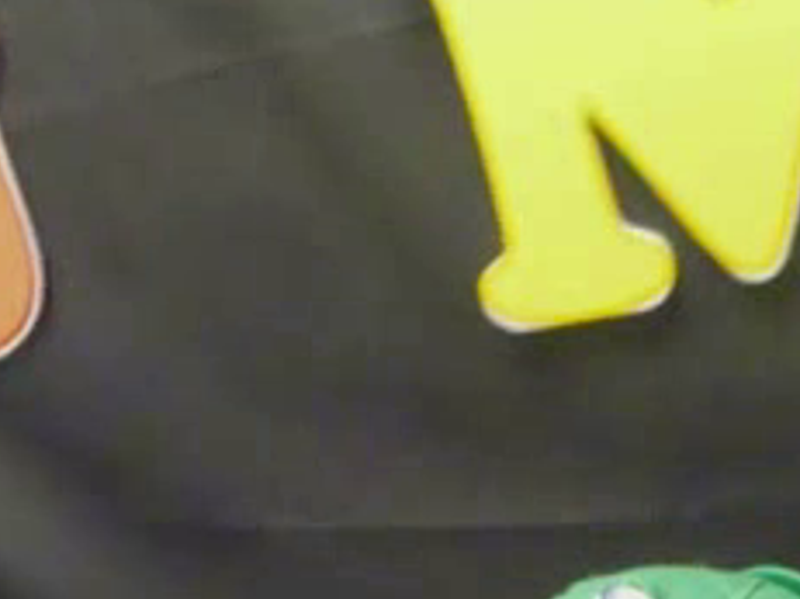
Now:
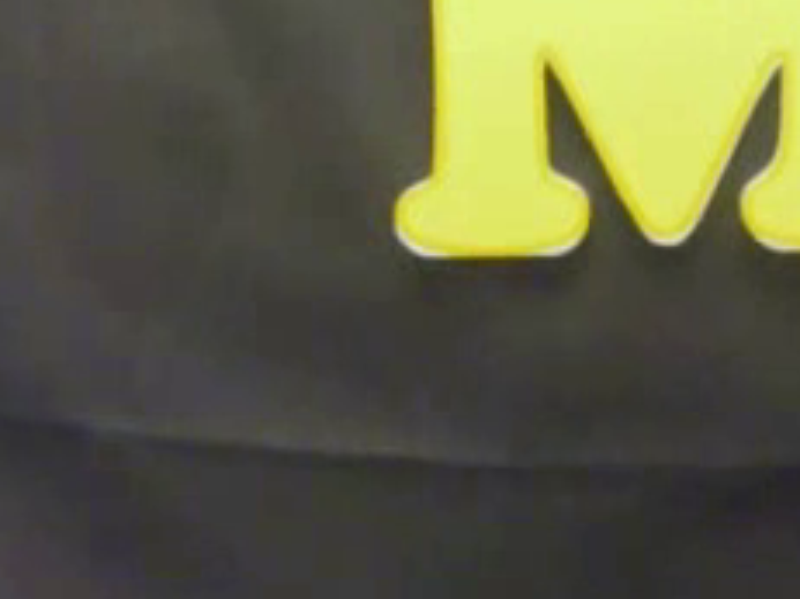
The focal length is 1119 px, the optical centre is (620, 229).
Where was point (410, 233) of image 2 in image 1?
[500, 310]
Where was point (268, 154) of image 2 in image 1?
[357, 249]
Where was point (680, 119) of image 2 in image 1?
[742, 147]
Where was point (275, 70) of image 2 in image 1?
[349, 164]
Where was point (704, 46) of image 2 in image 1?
[749, 65]
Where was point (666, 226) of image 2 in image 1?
[755, 262]
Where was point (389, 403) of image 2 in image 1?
[546, 468]
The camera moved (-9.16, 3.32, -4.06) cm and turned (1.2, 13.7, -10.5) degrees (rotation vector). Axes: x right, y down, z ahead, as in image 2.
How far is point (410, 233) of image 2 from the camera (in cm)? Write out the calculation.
Match in image 1: (500, 310)
Lens distortion: too large to triangulate
Estimated depth ≈ 64.6 cm
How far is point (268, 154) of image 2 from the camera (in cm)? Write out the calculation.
Match in image 1: (357, 249)
Lens distortion: too large to triangulate
Estimated depth ≈ 63.2 cm
